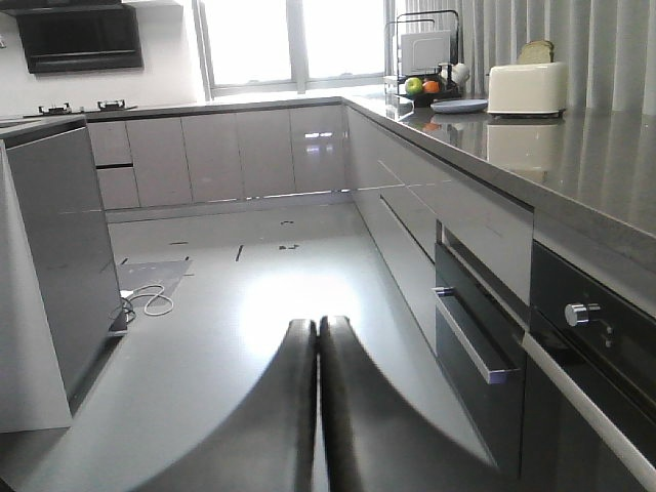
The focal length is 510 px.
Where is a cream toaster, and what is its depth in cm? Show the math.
Position in the image: (526, 86)
Edges: (526, 65), (526, 114)
Size in the image = 114 - 65 = 49 px
Physical size ≈ 14.3 cm
Depth = focal length * physical size / size in the image = 510 * 14.3 / 49 = 148.8 cm
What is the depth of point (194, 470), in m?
0.062
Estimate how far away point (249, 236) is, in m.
3.327
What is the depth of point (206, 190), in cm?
388.6
